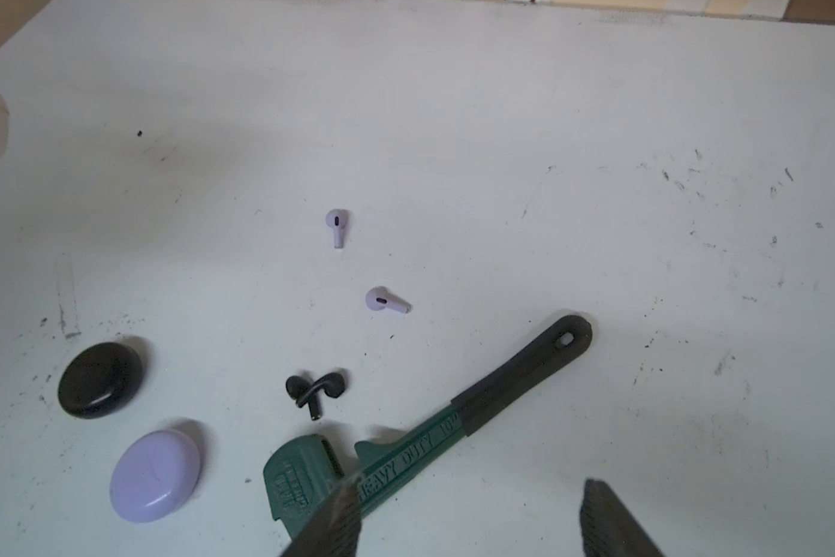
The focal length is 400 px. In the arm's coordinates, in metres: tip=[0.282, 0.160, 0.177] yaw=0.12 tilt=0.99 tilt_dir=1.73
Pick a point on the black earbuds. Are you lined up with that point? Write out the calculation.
Black earbuds: pixel (313, 390)
Going straight down, the gripper lands at: (483, 517)
Error right in the picture: about -0.111 m
Error up in the picture: about 0.069 m
Picture right, in the arm's axes = (cos(yaw), sin(yaw)) = (cos(0.12), sin(0.12)) = (0.993, 0.120)
Picture up, in the arm's axes = (-sin(yaw), cos(yaw)) = (-0.120, 0.993)
Move = error right * picture right + error up * picture up = -0.111 * (0.993, 0.120) + 0.069 * (-0.120, 0.993) = (-0.119, 0.055) m
Target = tip + move = (0.282, 0.160) + (-0.119, 0.055) = (0.163, 0.215) m
Distance to move = sqrt((-0.119)^2 + 0.055^2) = 0.131 m
Lined up (within 0.02 m)? 0.131 >= 0.02, so no
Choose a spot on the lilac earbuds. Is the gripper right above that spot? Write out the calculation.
Lilac earbuds: pixel (385, 300)
Going straight down, the gripper lands at: (483, 517)
Error right in the picture: about -0.069 m
Error up in the picture: about 0.131 m
Picture right, in the arm's axes = (cos(yaw), sin(yaw)) = (cos(0.12), sin(0.12)) = (0.993, 0.120)
Picture up, in the arm's axes = (-sin(yaw), cos(yaw)) = (-0.120, 0.993)
Move = error right * picture right + error up * picture up = -0.069 * (0.993, 0.120) + 0.131 * (-0.120, 0.993) = (-0.084, 0.122) m
Target = tip + move = (0.282, 0.160) + (-0.084, 0.122) = (0.198, 0.282) m
Distance to move = sqrt((-0.084)^2 + 0.122^2) = 0.148 m
Lined up (within 0.02 m)? 0.148 >= 0.02, so no
